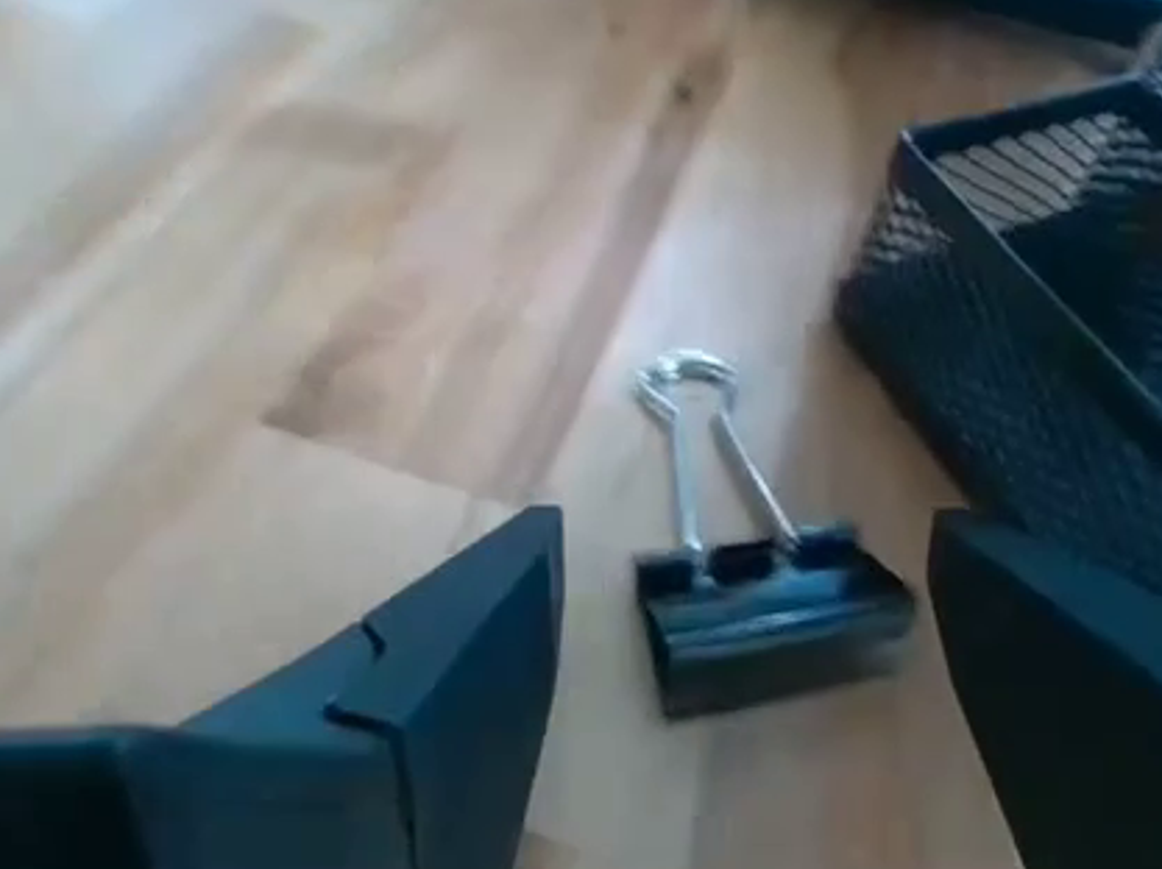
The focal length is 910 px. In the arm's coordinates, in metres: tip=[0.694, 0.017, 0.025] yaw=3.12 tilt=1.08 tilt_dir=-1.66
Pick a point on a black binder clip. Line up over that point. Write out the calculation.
Black binder clip: pixel (776, 603)
Going straight down, the gripper lands at: (740, 594)
Offset right in the picture: about 0.005 m
Offset up in the picture: about -0.001 m
Picture right, in the arm's axes = (cos(yaw), sin(yaw)) = (cos(3.12), sin(3.12)) = (-1.000, 0.022)
Picture up, in the arm's axes = (-sin(yaw), cos(yaw)) = (-0.022, -1.000)
Move = offset right * picture right + offset up * picture up = 0.005 * (-1.000, 0.022) + (-0.001) * (-0.022, -1.000) = (-0.005, 0.001) m
Target = tip + move = (0.694, 0.017) + (-0.005, 0.001) = (0.689, 0.018) m
Length of the move = sqrt((-0.005)^2 + 0.001^2) = 0.005 m
Lined up before the move (within 0.02 m)? 0.005 < 0.02, so yes
